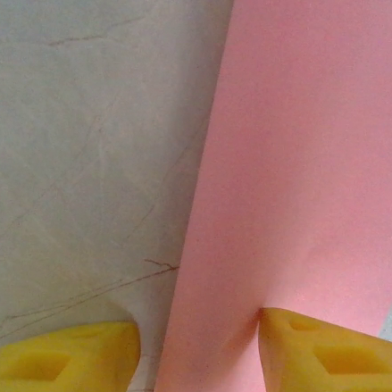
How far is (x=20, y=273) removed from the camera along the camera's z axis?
0.069 metres

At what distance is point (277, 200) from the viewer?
0.084 metres

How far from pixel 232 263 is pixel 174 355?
0.100ft

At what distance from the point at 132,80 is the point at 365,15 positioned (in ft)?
0.169

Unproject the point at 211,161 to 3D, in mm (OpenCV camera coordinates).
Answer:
(3, -7, 74)

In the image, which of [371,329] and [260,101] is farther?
[371,329]

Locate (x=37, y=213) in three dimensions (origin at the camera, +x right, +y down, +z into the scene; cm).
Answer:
(-3.0, 0.3, 6.5)

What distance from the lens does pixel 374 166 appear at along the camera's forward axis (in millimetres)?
93

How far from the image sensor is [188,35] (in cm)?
6.3

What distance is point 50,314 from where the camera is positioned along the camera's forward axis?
75mm

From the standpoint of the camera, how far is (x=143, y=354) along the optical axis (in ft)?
0.295

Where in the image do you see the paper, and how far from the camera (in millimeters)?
[335, 156], 86 millimeters

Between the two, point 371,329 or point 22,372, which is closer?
point 22,372

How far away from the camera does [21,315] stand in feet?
0.239

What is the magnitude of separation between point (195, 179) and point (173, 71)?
0.022 m

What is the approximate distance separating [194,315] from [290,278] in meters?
0.029

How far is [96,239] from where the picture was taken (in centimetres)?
7.2

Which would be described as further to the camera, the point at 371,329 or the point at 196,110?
the point at 371,329
